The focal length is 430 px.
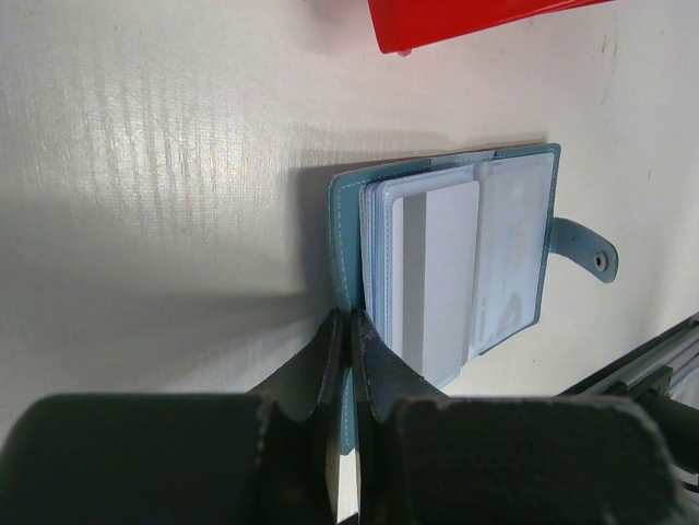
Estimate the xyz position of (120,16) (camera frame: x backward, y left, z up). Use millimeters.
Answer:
(-98, 52, 58)

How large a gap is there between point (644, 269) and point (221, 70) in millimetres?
416

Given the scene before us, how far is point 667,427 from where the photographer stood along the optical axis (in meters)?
0.403

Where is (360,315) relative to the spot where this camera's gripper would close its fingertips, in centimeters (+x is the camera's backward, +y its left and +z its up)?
(1.5, -0.6, 0.3)

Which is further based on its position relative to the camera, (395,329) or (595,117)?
(595,117)

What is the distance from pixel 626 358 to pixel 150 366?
1.489 feet

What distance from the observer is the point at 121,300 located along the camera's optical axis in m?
0.114

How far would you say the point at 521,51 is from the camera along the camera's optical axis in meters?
0.193

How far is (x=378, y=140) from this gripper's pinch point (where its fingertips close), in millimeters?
65

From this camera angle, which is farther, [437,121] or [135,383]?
[437,121]

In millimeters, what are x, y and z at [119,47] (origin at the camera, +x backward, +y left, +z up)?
(-99, 53, 52)

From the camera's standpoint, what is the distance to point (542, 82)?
209mm

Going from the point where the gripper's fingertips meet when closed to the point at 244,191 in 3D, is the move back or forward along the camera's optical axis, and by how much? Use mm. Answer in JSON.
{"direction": "back", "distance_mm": 22}

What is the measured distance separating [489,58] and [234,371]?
163mm

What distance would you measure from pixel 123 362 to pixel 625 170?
1.100ft

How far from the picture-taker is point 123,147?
0.105 meters

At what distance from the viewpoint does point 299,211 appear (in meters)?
0.142

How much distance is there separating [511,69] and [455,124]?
0.044 meters

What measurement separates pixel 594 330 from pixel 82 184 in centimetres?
36.2

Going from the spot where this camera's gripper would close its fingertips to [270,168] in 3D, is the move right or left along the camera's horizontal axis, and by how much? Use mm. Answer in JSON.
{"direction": "left", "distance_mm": 22}

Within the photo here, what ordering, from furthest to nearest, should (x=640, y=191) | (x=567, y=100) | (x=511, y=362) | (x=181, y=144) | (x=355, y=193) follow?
(x=640, y=191) > (x=511, y=362) > (x=567, y=100) > (x=355, y=193) > (x=181, y=144)

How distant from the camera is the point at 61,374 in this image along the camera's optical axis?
0.109 m

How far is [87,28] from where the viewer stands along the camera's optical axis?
3.72 inches

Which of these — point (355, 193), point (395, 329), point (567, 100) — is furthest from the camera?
point (567, 100)

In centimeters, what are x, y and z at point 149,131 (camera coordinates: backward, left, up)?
(-10.8, 5.0, 3.5)

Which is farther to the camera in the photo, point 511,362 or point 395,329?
point 511,362

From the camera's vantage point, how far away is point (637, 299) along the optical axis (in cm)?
39.3
